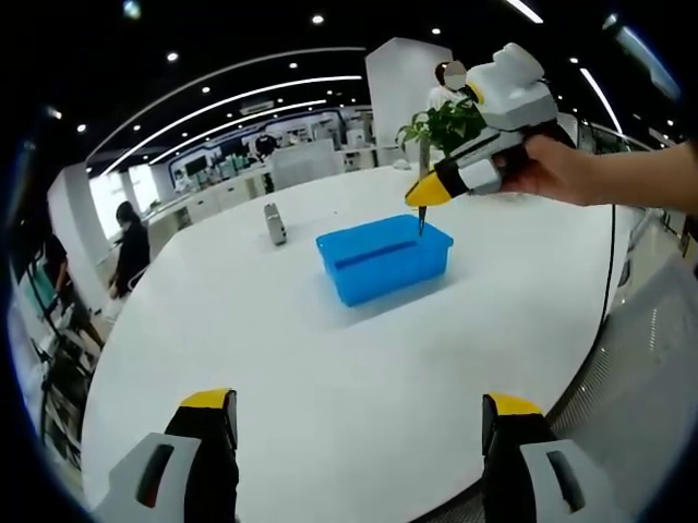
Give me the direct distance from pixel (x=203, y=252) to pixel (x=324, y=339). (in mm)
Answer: 514 mm or so.
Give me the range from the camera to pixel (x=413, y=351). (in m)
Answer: Somewhere near 0.226 m.
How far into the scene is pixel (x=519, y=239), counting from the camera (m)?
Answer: I'd say 0.381 m.
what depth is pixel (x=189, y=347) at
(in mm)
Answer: I'd say 259 mm.
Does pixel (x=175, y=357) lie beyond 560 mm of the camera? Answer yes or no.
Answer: No
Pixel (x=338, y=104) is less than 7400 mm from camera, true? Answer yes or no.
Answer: Yes
